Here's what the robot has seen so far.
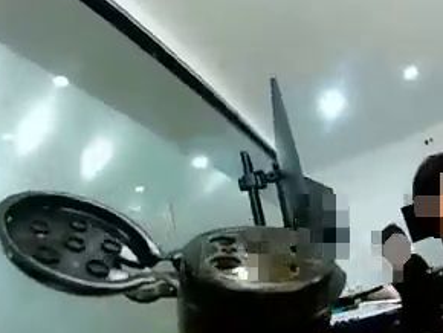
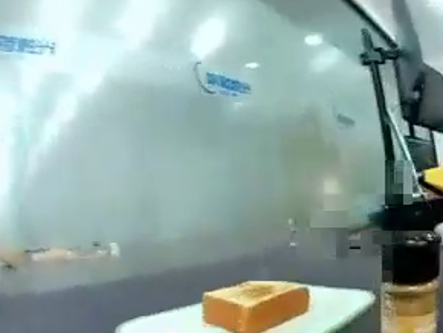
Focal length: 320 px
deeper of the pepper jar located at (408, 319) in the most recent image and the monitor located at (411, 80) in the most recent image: monitor
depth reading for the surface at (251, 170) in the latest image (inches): 40.9
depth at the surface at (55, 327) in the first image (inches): 24.9
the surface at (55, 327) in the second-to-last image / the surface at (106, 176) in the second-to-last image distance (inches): 20.4
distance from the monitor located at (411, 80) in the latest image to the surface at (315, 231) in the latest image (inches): 27.2
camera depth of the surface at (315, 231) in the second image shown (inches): 48.6
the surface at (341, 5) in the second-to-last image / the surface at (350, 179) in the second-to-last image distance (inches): 85.9
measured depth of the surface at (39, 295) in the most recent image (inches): 20.0
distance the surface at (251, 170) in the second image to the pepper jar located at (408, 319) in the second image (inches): 35.1
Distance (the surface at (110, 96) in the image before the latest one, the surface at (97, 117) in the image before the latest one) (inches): 5.7
